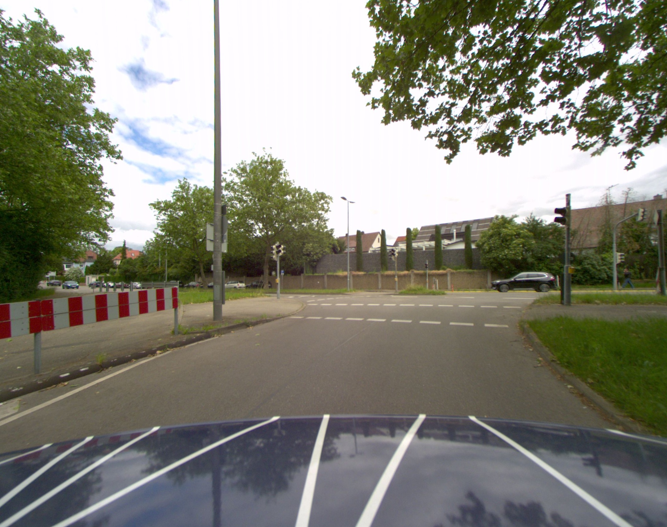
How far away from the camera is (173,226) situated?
104ft

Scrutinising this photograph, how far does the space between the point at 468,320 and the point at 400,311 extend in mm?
2582

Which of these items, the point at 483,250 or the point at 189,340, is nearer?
the point at 189,340

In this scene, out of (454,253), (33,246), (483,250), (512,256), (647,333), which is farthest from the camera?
(454,253)

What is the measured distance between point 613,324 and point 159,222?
37.2 metres

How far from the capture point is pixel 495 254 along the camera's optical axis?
29.9 metres

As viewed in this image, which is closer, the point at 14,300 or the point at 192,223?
the point at 14,300

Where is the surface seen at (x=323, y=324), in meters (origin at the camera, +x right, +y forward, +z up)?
(-0.33, 8.55, -1.86)

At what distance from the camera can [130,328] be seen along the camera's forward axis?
29.6ft

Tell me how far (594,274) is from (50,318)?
3808cm

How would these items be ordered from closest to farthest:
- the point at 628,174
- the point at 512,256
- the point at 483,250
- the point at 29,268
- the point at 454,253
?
the point at 628,174, the point at 29,268, the point at 512,256, the point at 483,250, the point at 454,253

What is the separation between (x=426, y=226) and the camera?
64850 mm

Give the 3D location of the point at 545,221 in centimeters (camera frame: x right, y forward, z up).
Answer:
(2148, 2950, 419)

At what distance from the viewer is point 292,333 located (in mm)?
7410

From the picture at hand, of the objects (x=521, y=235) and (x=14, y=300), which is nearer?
(x=14, y=300)

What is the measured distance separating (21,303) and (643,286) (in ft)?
161

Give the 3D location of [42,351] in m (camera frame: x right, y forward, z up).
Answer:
(-7.10, 6.66, -2.15)

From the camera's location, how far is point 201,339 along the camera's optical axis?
6658 millimetres

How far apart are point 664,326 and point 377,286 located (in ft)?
101

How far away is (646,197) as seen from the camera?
2917 cm

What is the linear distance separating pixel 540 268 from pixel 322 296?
23744mm

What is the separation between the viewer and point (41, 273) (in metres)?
19.9

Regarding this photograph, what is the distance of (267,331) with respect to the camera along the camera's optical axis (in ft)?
25.7
